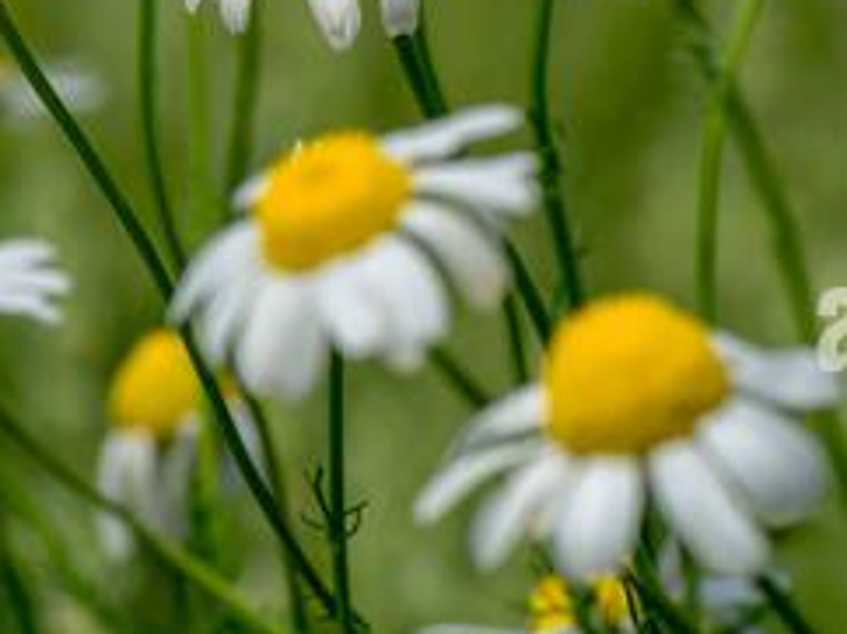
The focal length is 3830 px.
the green stem seen at [159, 281] or the chamomile flower seen at [642, 446] nearer to camera
The chamomile flower.

If I'm looking through this camera, how far away is the yellow pollen disc seen at [631, 376]?
About 196 mm.

Tell me the actual length of the chamomile flower seen at [642, 446].
About 22 mm.

